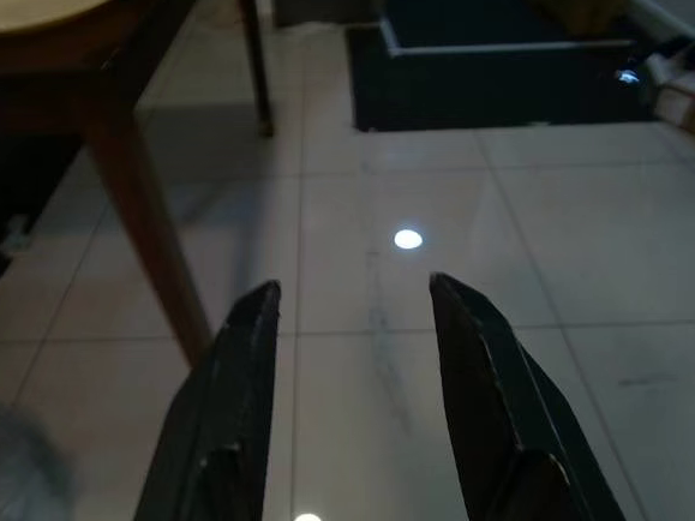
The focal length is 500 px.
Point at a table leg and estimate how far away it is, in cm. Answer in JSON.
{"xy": [112, 133], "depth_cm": 48.4}
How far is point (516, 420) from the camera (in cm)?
6.9
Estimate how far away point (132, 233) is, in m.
0.58
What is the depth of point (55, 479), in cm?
86.0
